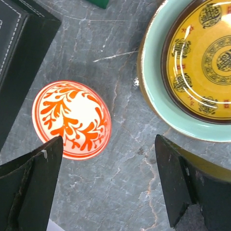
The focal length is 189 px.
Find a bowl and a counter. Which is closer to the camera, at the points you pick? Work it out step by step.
Bowl: at (72, 120), depth ≈ 30.1 cm
Counter: at (113, 193), depth ≈ 35.6 cm
Comparison: 30.1 < 35.6
Closer to the camera: bowl
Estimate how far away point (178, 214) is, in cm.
9.8
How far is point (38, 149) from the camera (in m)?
0.11
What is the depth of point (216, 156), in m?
0.28
